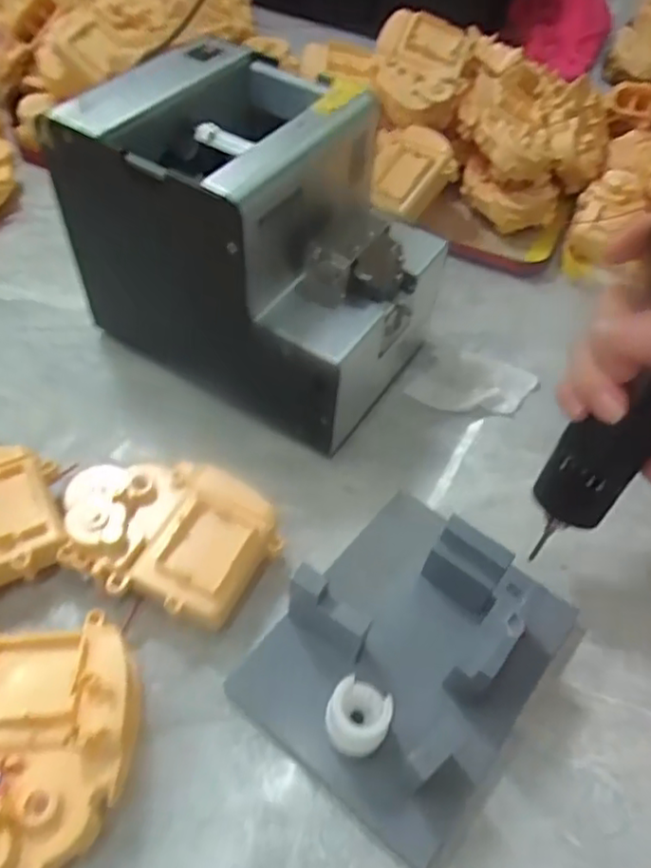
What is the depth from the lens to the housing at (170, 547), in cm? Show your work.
Opposite edges: (59, 549), (281, 548)
Real size parallel to the image plane ≈ 11.0 cm
Apparent size = √((281 - 59)² + (549 - 548)²) = 222 px
Focal length ≈ 640 px
Depth = focal length × real size / apparent size = 640 × 11.0 / 222 = 31.7 cm
